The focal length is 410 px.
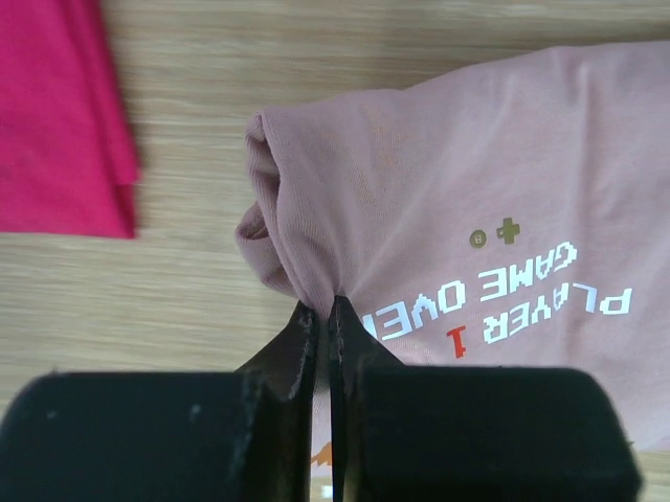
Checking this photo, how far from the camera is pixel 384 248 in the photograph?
156 mm

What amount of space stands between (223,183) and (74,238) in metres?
0.10

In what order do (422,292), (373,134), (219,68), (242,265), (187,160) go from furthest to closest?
(242,265) → (187,160) → (219,68) → (422,292) → (373,134)

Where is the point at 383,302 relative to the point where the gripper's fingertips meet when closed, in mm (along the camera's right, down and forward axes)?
(22, 1, 11)

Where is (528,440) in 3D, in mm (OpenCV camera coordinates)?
(14, 14, 31)

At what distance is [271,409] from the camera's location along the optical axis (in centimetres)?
4.4

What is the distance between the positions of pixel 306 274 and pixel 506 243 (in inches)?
4.00

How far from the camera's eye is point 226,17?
0.19 meters

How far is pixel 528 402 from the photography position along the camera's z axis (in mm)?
33

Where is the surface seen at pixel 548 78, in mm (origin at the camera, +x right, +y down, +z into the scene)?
(85, -70, 163)

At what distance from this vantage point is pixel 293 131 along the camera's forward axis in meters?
0.13

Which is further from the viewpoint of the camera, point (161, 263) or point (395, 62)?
point (161, 263)

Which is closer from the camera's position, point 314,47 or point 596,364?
point 314,47

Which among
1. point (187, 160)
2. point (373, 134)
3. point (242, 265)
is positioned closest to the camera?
point (373, 134)

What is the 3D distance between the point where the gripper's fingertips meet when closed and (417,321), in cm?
4.4

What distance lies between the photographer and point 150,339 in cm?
27.2

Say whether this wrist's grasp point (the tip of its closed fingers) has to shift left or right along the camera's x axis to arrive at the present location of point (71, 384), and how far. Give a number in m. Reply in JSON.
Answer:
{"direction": "left", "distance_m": 0.018}

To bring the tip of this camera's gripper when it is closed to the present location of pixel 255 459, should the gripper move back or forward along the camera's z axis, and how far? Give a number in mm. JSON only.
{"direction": "back", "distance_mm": 113}

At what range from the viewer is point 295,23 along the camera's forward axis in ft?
0.60

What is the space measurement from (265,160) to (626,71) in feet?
0.49

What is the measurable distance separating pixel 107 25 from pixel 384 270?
0.17 metres

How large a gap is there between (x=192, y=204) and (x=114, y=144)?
4.7 centimetres

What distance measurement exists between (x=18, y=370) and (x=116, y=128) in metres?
0.22

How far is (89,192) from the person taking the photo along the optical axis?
0.698ft

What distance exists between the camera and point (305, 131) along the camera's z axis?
0.424 feet

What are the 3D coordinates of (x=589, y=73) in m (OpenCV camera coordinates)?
(0.101, -0.072, 0.162)
